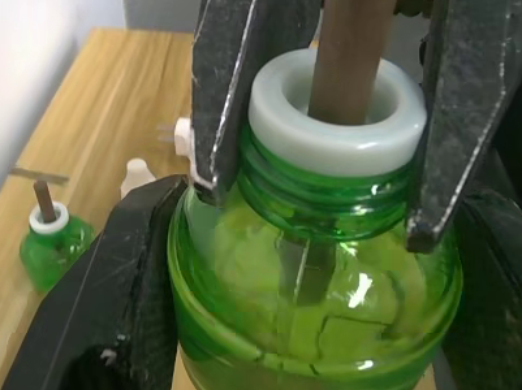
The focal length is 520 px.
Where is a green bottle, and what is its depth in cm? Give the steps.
Position in the image: (57, 239)
Opposite edges: (21, 260), (67, 210)
Size in pixels = sqrt((67 - 21)^2 + (260 - 210)^2) = 68 px
Real size ≈ 3.8 cm
Depth = focal length * real size / size in pixels = 520 * 3.8 / 68 = 29.1 cm
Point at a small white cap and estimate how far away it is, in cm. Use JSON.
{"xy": [35, 220], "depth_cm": 28.3}
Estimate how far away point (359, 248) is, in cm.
6.5
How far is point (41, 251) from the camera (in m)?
0.282
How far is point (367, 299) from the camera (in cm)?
6.5
